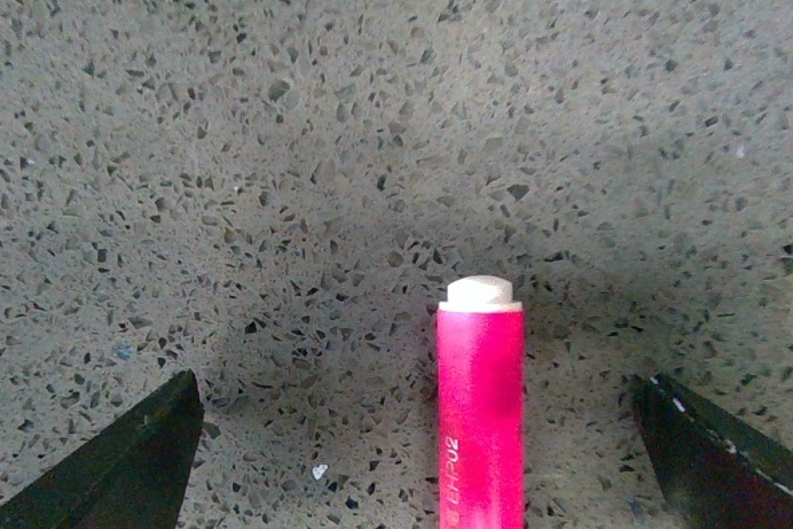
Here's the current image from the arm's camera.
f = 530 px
Prompt: Looking at the gripper, is the pink pen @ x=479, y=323 off to its left or its right? Format: JSON
Response: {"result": "right"}

Prompt: Work out how far the pink pen is from the camera's viewpoint. In m, please. No need to be exact. Format: JSON
Response: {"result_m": 0.09}

Prompt: Does pointing the jaws straight at the pink pen require an upward or a downward shift in the gripper camera image? Format: JSON
Response: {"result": "up"}

